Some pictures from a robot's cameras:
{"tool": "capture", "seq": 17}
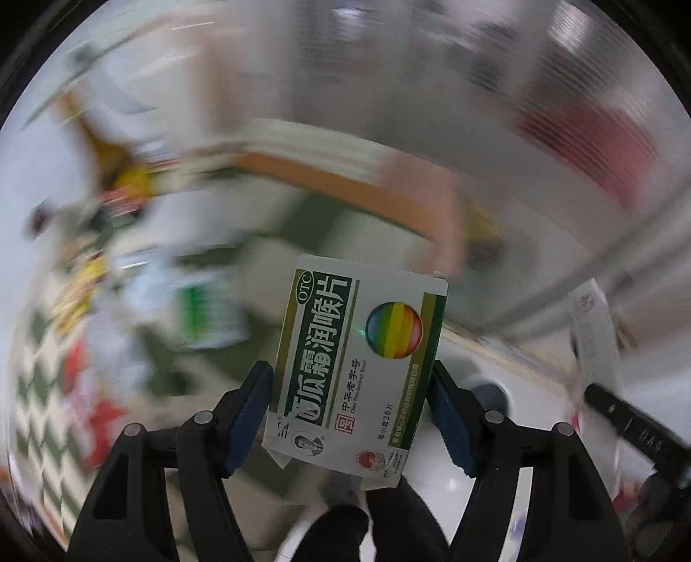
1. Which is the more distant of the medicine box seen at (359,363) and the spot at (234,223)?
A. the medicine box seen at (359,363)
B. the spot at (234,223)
B.
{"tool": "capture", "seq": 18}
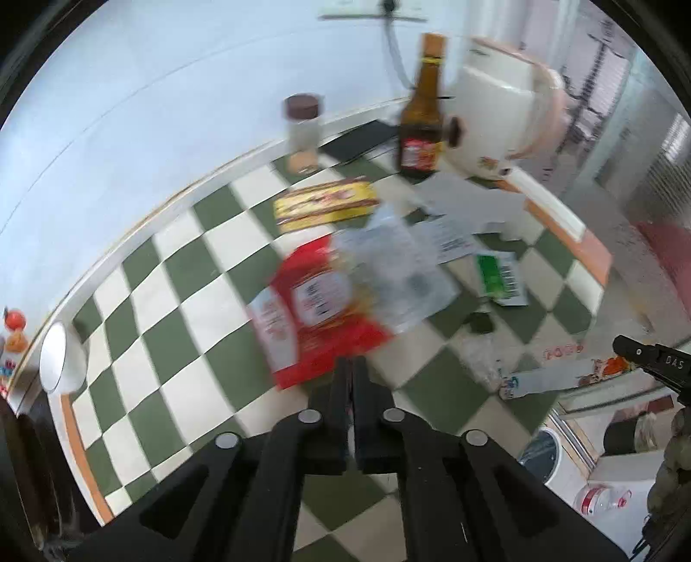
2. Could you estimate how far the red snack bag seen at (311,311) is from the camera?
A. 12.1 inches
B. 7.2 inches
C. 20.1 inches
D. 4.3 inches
A.
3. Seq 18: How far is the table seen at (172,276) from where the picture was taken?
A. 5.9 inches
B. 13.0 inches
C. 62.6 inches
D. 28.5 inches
B.
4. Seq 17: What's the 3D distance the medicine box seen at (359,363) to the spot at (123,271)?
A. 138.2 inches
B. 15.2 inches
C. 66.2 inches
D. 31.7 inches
B.
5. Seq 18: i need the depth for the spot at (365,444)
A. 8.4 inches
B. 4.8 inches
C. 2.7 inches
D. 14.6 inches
C.
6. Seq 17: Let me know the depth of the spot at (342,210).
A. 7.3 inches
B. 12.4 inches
B.
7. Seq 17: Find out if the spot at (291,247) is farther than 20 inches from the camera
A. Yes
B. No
B.
